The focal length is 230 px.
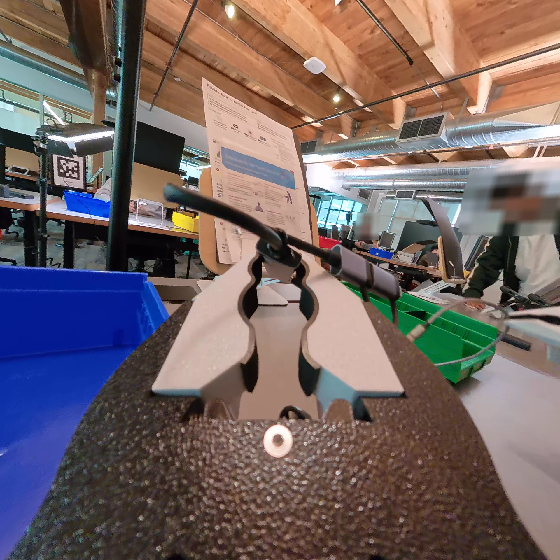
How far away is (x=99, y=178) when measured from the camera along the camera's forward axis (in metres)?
4.279

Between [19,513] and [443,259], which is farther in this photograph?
[443,259]

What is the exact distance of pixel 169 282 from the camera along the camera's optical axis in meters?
0.606

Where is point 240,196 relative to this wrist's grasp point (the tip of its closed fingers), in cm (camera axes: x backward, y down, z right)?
(-37.5, -17.4, -8.8)

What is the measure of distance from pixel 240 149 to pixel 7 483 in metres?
0.602

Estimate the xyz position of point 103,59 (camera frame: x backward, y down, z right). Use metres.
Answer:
(-4.102, -3.842, -3.078)

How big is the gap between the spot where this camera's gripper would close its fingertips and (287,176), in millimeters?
553

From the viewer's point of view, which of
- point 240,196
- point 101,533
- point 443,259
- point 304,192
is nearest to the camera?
point 101,533

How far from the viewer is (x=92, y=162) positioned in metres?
4.844

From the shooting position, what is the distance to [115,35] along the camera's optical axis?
3054 mm

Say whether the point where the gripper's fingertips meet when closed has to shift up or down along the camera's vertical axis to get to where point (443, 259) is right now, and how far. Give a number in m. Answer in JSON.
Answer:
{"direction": "up", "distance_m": 0.085}

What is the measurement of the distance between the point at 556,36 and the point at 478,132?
3.022ft

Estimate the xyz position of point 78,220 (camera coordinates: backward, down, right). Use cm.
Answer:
(-128.5, -32.8, -110.1)

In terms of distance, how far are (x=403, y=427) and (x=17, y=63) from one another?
775.9 centimetres

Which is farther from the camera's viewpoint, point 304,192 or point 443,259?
point 443,259

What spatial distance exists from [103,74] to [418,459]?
7.065 meters

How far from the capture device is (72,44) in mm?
3026

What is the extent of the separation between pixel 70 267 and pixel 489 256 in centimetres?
260.8

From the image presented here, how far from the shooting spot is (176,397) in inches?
2.45

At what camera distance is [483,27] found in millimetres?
2574

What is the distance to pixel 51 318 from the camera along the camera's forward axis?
0.274 meters

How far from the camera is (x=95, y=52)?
392.9 cm

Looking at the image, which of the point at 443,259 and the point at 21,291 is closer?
the point at 21,291

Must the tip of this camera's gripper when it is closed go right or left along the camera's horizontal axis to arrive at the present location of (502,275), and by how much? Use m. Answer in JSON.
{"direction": "right", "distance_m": 1.232}

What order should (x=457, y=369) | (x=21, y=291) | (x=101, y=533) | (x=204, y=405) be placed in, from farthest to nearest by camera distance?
(x=457, y=369) > (x=21, y=291) > (x=204, y=405) > (x=101, y=533)

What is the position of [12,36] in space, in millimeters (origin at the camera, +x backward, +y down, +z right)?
(-4328, -4478, -4919)

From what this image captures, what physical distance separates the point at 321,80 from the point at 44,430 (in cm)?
543.1
